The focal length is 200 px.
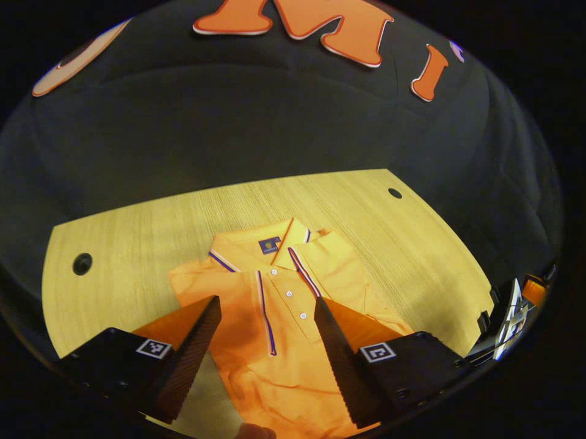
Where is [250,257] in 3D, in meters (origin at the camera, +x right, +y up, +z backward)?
(-0.069, -0.071, -0.308)

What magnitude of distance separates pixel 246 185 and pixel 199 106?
245 mm

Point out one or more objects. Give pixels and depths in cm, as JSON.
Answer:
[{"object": "light wooden table", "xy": [135, 243], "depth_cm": 28.1}, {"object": "orange polo shirt", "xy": [275, 317], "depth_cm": 24.1}]

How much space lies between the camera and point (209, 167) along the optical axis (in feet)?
1.234

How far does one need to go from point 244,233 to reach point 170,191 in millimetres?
211

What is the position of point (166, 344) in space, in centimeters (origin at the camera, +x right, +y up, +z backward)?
(-5.7, -6.7, -5.8)

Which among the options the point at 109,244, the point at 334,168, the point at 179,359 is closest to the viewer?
the point at 179,359

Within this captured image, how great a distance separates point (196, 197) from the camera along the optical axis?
0.399 m

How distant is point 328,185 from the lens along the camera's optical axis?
523 millimetres

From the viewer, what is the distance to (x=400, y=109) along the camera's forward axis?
38.7 cm

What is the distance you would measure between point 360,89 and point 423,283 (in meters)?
0.506

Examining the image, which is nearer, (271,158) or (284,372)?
(284,372)

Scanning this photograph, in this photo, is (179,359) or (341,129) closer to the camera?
(179,359)

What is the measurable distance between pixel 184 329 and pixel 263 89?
15.65 inches

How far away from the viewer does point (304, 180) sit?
0.516 meters

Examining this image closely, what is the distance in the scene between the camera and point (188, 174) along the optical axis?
0.360 m

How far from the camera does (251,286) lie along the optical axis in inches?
10.60

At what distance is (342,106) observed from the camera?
0.371m
